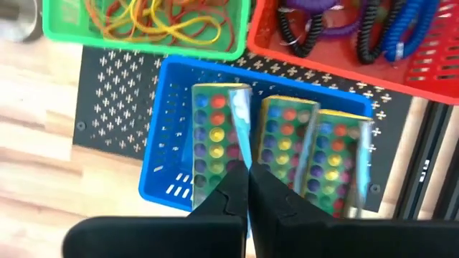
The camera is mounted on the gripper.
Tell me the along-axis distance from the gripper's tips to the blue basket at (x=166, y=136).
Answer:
8.3 centimeters or so.
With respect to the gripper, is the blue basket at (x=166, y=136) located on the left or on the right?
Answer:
The answer is left.
